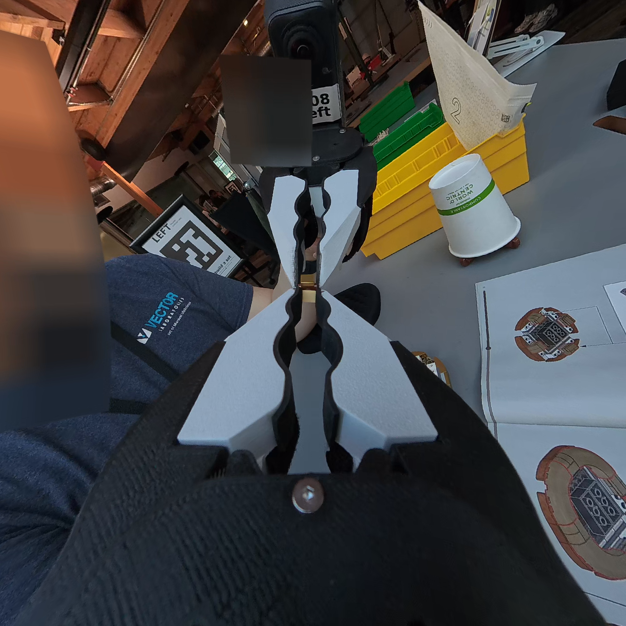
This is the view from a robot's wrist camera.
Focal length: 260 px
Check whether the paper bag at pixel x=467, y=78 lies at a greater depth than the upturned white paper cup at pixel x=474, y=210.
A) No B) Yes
B
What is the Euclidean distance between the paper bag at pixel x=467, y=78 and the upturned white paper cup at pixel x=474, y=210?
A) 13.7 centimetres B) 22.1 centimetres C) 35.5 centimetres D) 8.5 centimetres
B
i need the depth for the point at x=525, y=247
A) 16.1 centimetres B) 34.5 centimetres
B
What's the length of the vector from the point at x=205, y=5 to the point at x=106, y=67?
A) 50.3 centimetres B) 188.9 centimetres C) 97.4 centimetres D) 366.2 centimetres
B
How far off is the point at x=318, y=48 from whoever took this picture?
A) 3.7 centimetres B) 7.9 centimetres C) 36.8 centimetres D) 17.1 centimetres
D
